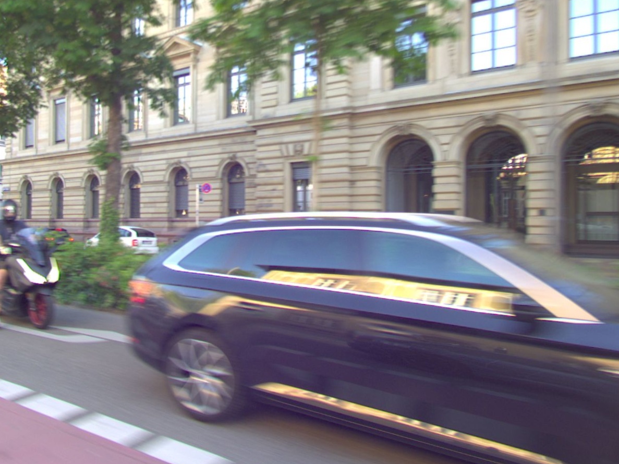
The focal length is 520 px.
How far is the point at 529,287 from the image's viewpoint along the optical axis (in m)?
2.82

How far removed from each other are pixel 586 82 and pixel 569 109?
0.85 metres

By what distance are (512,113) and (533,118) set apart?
619 millimetres

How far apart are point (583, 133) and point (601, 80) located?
384cm

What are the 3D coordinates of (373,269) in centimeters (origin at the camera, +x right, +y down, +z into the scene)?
(36, 21, 318)

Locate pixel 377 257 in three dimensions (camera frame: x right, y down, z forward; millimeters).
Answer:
(396, 144, 3226)

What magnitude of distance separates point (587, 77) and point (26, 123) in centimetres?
1702

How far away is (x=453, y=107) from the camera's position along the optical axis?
719 inches

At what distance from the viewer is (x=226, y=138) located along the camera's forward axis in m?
23.7

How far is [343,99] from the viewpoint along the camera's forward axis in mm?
20124

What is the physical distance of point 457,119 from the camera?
59.8ft

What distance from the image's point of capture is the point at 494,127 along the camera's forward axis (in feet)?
59.5

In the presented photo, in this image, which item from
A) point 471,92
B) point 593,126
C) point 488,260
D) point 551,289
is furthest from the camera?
point 593,126

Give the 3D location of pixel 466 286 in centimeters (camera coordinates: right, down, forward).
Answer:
(111, 38, 401)

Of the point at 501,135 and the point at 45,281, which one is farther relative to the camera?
the point at 501,135

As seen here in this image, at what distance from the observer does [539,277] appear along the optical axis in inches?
112

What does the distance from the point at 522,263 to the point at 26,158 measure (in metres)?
34.6

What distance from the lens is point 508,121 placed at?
691 inches

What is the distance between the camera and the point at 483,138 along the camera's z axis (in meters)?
21.0

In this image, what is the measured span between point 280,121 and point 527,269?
18830 millimetres

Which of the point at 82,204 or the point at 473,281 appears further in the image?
the point at 82,204

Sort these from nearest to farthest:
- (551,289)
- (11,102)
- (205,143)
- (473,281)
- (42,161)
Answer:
(551,289)
(473,281)
(11,102)
(205,143)
(42,161)

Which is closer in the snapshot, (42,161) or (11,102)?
(11,102)
